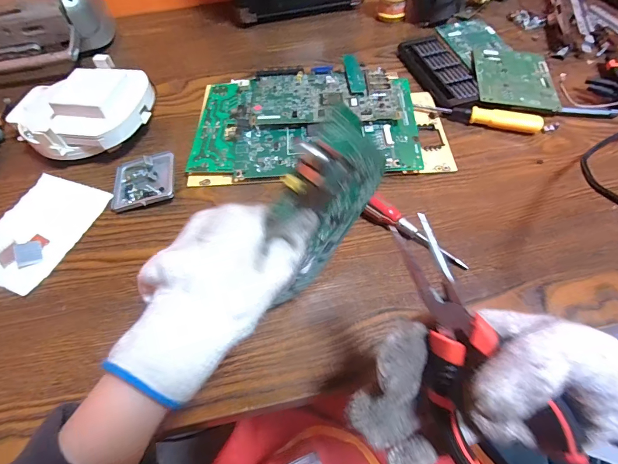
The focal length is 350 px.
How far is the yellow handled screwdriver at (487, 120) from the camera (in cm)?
43.0
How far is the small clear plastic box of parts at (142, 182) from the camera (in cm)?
39.7
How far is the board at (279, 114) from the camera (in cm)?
43.6
